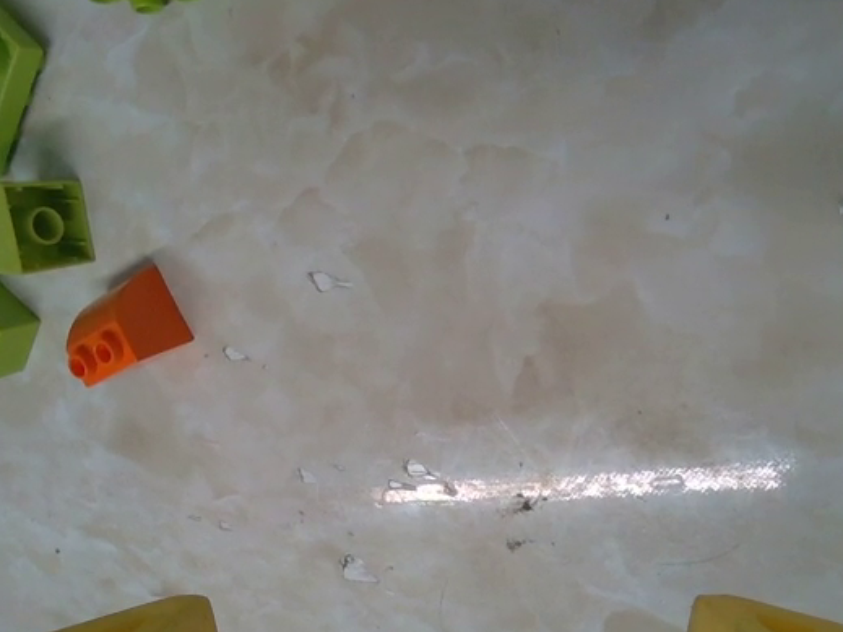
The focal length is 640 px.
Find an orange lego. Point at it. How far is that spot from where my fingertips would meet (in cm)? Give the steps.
Where the fingertips would meet: at (452, 627), depth ≈ 9.3 cm
Orange lego: at (135, 322), depth ≈ 22.7 cm
Forward = object depth - fingertip depth = 22.7 - 9.3 = 13.4 cm
Right of the fingertips ≈ -11.2 cm
Down from the fingertips ≈ -5.8 cm
Total distance = sqrt(forward^2 + right^2 + down^2) = sqrt(13.4^2 + (-11.2)^2 + (-5.8)^2) = 18.4 cm
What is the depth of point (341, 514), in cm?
24.9
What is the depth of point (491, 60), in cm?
17.5
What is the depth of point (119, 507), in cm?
29.8
